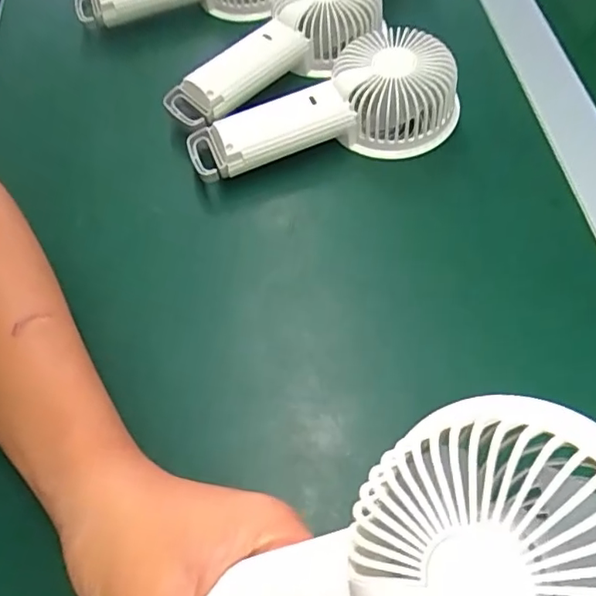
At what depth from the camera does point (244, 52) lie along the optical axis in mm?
400

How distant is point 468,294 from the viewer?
328 mm

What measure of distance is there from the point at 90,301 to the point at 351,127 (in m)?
0.194

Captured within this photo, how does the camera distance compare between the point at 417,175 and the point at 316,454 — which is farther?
the point at 417,175

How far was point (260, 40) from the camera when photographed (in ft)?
1.258

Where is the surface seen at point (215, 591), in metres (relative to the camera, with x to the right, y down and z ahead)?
(-0.029, 0.104, 0.198)

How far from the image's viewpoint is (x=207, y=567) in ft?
0.653

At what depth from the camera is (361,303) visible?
0.328m

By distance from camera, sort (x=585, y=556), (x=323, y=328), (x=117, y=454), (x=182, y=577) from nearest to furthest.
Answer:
(x=585, y=556) → (x=182, y=577) → (x=117, y=454) → (x=323, y=328)

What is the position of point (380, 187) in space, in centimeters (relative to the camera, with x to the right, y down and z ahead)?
(5.5, -7.3, 36.8)

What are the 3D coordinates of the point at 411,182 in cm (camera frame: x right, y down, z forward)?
(7.5, -7.6, 36.7)

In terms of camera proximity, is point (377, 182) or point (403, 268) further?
point (377, 182)

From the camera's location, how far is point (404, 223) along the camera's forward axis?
1.150ft

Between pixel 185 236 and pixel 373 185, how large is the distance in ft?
0.419

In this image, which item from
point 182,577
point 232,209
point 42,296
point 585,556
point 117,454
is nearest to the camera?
point 585,556

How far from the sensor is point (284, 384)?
0.301m

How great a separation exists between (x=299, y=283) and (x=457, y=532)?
8.00 inches

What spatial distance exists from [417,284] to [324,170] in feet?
0.334

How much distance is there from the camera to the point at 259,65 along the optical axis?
41.1cm

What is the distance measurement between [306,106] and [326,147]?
3.1cm

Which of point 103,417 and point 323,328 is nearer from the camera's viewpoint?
point 103,417

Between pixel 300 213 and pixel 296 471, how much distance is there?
16.2cm

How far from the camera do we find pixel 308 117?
0.354 meters
